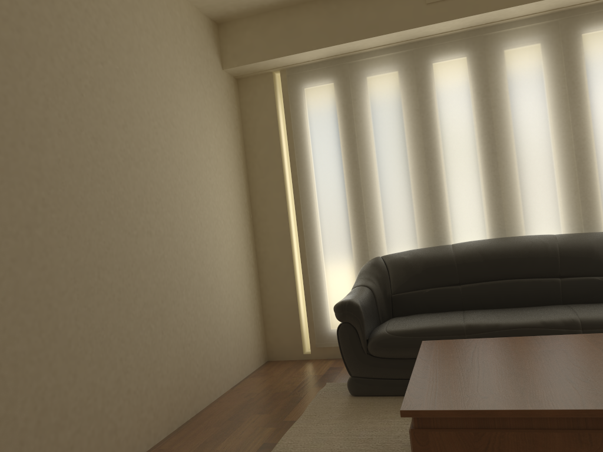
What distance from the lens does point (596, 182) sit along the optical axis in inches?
155

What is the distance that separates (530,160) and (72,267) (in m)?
3.35

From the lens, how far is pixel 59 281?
2.45 metres

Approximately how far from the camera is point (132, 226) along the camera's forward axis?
3.04 meters

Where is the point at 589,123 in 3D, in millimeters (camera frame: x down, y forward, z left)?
(-774, 3936, -2173)

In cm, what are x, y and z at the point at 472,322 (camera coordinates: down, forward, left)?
(60, 327, -107)

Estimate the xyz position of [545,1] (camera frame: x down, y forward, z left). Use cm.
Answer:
(-163, 378, -177)

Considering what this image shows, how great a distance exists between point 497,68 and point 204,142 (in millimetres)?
2370

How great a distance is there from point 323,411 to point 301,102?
2.63 m

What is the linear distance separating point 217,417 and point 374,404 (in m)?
1.01

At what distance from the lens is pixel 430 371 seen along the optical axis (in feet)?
7.30

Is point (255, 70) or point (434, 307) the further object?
point (255, 70)

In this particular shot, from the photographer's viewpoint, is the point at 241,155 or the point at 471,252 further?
the point at 241,155

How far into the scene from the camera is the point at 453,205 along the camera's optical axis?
4.24 m

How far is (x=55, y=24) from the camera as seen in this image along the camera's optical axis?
8.58 ft

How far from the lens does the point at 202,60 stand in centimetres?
415

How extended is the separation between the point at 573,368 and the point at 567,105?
2619 millimetres

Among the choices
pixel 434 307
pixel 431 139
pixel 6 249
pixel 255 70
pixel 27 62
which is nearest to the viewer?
pixel 6 249

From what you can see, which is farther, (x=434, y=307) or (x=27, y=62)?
(x=434, y=307)

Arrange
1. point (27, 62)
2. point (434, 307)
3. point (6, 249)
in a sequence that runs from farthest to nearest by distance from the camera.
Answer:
1. point (434, 307)
2. point (27, 62)
3. point (6, 249)

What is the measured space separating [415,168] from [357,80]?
2.95 ft

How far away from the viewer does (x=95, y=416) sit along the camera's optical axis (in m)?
2.58

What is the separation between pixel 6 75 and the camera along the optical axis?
2287 millimetres
